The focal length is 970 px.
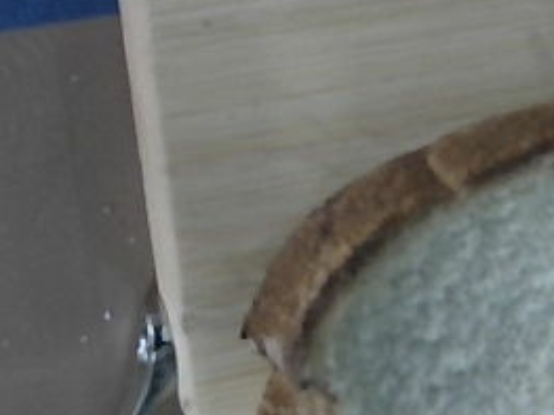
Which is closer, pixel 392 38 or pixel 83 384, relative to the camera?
pixel 392 38

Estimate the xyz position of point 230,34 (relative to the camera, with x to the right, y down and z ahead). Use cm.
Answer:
(-0.7, -2.6, 14.3)

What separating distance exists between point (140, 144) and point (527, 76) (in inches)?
2.50

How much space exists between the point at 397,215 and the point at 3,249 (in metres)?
0.07

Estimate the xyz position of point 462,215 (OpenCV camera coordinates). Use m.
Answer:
(0.028, 0.001, 0.147)

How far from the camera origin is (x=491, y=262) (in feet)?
0.50

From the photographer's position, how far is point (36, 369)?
0.17m

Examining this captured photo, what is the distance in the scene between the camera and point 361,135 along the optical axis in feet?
0.51

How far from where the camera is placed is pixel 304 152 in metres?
0.15

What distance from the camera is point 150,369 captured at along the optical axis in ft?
0.57

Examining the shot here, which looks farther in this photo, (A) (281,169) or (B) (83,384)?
(B) (83,384)

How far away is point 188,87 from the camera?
14.4cm

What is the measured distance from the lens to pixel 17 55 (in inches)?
5.83

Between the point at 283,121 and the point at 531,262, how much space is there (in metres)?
0.04

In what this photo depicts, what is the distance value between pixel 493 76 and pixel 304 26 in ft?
0.11

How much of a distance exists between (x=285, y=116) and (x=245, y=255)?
24 mm

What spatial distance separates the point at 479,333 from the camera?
0.15m

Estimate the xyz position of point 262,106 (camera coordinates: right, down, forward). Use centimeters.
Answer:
(-0.2, -1.5, 14.8)

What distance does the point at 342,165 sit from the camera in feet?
0.51

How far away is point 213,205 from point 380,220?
0.03 m
